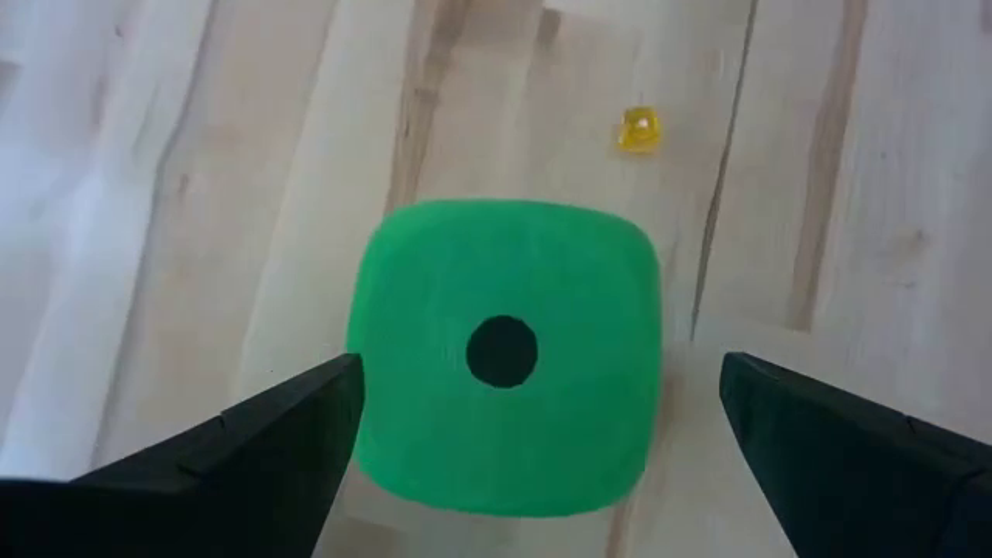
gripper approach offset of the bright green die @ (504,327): 14mm.
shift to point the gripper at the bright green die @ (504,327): 9mm left, then 4mm up.
